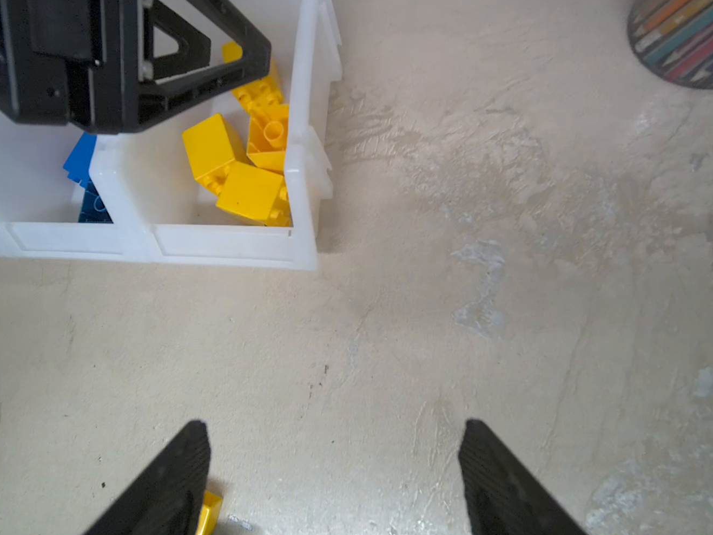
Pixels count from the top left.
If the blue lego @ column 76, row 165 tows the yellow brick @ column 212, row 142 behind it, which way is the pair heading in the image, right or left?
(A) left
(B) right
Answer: A
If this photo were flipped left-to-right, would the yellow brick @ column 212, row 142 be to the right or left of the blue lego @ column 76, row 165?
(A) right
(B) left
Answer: B
